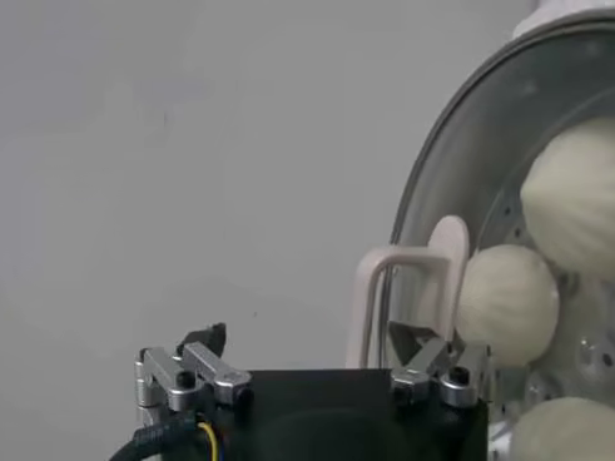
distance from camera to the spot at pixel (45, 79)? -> 18.6 inches
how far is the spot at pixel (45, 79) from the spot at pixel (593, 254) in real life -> 21.9 inches
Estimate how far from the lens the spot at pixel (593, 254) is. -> 7.8 inches
